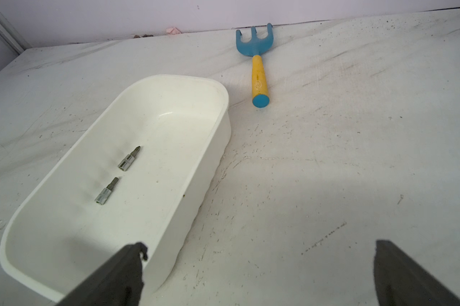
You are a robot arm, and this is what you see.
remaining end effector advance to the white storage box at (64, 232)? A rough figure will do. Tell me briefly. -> 13 centimeters.
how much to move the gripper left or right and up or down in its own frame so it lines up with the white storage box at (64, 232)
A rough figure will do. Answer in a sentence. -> It's 22 centimeters left and 14 centimeters down.
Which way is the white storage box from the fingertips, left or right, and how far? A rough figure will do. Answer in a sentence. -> It's 22 centimeters left.
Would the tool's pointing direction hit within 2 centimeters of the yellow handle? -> no
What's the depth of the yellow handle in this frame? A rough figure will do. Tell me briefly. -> Close to 36 centimeters.
